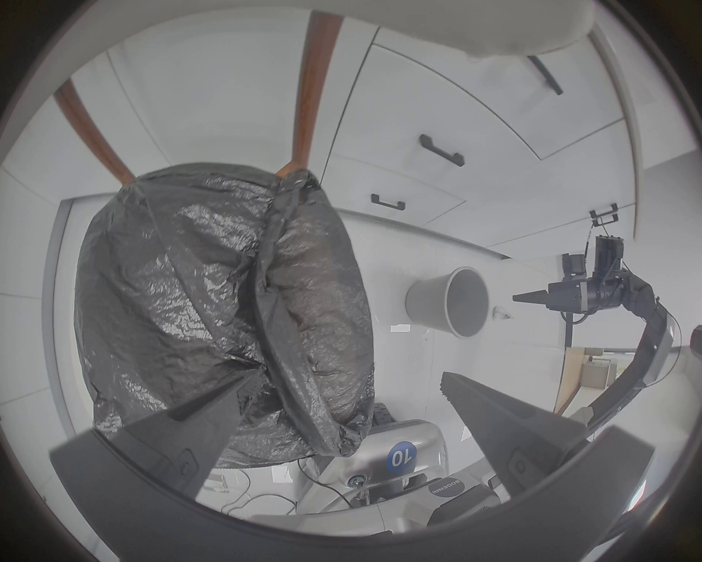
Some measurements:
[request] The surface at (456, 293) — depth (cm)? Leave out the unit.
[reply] 68.6
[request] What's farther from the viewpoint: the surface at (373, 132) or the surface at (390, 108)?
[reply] surface at (373, 132)
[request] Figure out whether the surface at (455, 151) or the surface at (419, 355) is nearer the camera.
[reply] surface at (455, 151)
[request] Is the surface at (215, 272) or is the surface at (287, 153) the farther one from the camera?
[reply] surface at (287, 153)
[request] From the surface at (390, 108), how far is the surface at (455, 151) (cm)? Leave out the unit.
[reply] 15.6
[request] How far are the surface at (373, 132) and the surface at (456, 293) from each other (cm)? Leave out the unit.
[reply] 63.1
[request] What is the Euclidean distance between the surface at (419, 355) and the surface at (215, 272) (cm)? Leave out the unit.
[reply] 77.8
